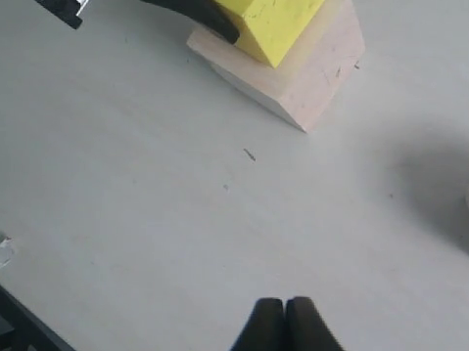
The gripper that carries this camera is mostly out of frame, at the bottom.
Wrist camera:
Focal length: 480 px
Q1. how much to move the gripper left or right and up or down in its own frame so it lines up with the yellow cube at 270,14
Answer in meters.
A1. left by 0.004 m and up by 0.076 m

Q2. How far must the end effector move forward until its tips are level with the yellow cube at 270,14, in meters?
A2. 0.170 m

